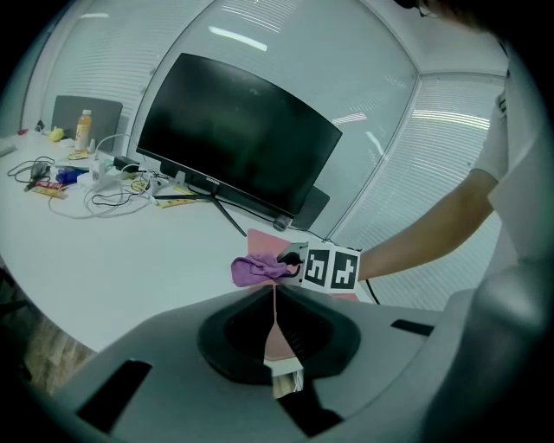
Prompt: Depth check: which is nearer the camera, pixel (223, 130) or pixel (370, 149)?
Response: Pixel (223, 130).

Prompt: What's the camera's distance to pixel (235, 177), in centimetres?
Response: Close to 39cm.

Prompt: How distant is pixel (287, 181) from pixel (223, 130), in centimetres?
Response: About 25cm.

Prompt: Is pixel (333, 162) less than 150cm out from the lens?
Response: yes

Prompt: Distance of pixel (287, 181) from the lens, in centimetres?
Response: Maybe 43cm.

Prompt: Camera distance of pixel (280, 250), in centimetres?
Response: Estimated at 46cm.

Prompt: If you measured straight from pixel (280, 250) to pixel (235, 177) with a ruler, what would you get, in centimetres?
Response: About 29cm.

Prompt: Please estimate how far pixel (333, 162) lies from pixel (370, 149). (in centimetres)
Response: I get 28cm.

